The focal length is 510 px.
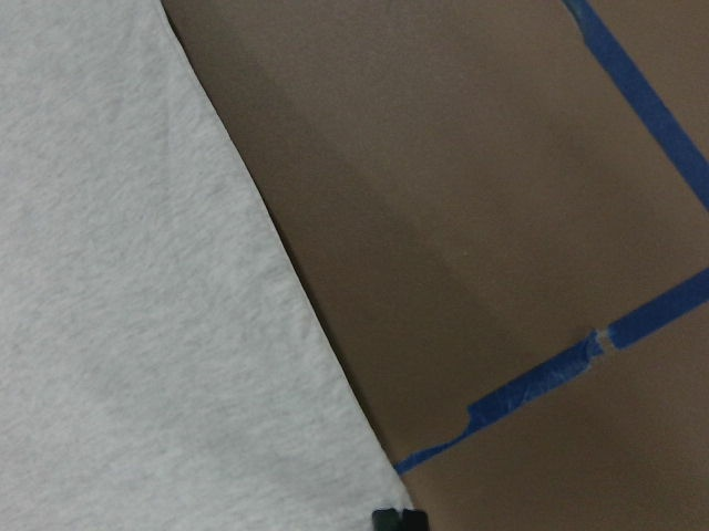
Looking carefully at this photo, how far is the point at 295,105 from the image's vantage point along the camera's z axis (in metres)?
0.218

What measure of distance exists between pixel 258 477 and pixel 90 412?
3.27 inches

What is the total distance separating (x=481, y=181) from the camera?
201mm

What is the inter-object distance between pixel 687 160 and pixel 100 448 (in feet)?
0.866

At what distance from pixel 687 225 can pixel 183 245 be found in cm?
19.9

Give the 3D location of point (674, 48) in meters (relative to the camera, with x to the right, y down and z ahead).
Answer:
(0.119, -0.081, 0.190)

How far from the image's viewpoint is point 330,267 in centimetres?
21.0

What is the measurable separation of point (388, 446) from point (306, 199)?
0.105 metres

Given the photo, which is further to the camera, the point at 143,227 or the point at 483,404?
the point at 143,227

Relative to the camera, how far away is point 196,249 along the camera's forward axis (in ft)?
0.727

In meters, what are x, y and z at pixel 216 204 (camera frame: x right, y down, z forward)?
(-0.060, -0.026, 0.221)

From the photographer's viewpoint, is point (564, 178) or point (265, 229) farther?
point (265, 229)

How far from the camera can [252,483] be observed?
20.7 cm

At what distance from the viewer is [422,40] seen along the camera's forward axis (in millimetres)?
209

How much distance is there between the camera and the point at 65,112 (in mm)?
240

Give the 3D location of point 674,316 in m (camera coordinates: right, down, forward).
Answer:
(0.114, 0.019, 0.184)

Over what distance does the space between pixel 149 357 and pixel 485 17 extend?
7.87 inches

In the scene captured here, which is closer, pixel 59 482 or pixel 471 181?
pixel 471 181

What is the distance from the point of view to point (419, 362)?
7.88 inches

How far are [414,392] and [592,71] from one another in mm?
141

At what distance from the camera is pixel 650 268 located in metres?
0.187
